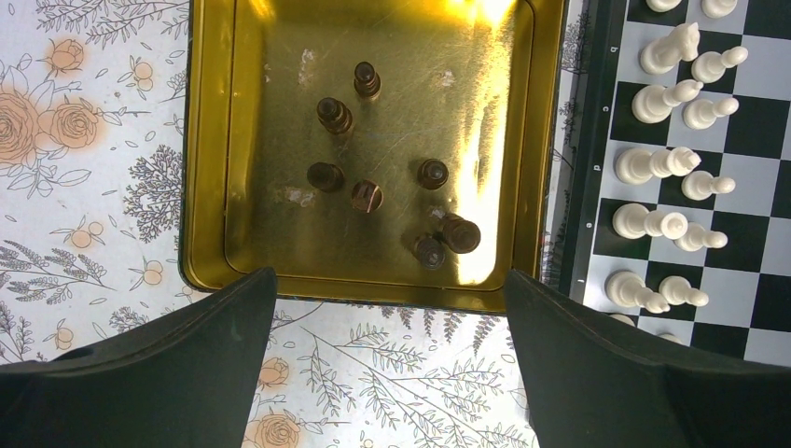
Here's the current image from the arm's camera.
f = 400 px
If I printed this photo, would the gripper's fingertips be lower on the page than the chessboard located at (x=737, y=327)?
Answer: no
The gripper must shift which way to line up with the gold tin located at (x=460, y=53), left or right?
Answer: right
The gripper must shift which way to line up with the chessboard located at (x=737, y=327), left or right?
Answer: right
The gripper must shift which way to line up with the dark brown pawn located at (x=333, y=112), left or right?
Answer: left
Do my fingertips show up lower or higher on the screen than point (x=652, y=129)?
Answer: lower
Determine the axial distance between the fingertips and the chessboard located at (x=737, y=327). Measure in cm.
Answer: 2.0 cm
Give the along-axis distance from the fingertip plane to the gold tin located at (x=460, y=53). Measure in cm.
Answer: 13.9 cm
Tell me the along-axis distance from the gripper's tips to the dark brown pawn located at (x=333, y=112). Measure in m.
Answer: 0.086 m
